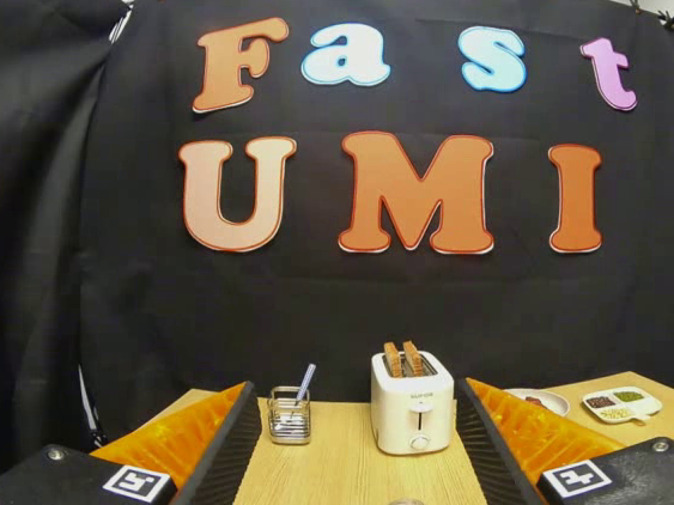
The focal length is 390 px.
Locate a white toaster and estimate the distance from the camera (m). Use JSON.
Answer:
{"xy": [413, 401], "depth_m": 0.550}

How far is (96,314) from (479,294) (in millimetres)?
940

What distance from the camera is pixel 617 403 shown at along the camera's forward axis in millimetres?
621

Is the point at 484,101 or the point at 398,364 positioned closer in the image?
the point at 398,364

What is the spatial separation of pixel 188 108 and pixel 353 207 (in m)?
0.54

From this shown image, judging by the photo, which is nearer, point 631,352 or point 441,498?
point 441,498

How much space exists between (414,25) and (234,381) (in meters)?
1.16

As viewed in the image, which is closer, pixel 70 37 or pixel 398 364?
pixel 398 364

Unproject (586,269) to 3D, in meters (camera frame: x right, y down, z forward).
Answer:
(0.616, 0.061, 0.838)

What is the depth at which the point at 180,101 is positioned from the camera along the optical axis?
3.003 ft

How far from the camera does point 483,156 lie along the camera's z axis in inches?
33.33

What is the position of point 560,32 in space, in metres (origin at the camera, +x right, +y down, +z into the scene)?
(0.678, -0.757, 0.869)

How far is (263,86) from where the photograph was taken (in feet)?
2.95

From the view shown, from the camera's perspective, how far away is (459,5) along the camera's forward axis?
2.908ft

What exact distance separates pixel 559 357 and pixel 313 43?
112.6 cm

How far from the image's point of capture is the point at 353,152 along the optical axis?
862 millimetres

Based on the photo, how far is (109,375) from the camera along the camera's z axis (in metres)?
0.85

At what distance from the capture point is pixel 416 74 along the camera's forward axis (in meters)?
0.88
